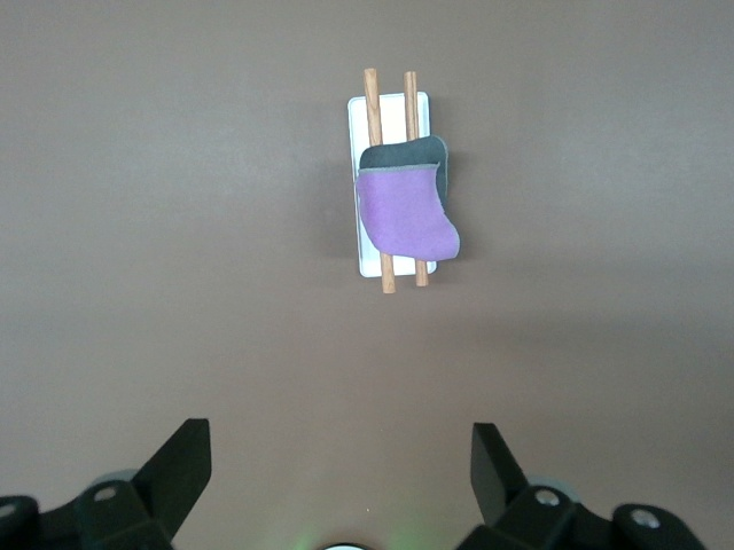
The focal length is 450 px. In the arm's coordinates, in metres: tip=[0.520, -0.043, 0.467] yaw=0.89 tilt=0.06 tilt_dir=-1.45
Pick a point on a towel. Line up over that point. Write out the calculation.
Towel: pixel (404, 211)
Spot straight below the gripper: (378, 279)
Error right in the picture ~ 0.034 m
Error up in the picture ~ 0.093 m
Picture right, in the arm's axes = (cos(yaw), sin(yaw)) = (cos(0.89), sin(0.89)) = (0.629, 0.777)
Picture up, in the arm's axes = (-sin(yaw), cos(yaw)) = (-0.777, 0.629)
Move = error right * picture right + error up * picture up = 0.034 * (0.629, 0.777) + 0.093 * (-0.777, 0.629) = (-0.051, 0.085) m
New position = tip + move = (0.520, -0.043) + (-0.051, 0.085) = (0.469, 0.042) m
Distance to move = sqrt((-0.051)**2 + 0.085**2) = 0.099 m
Lined up before moving (within 0.02 m)? 0.099 >= 0.02, so no
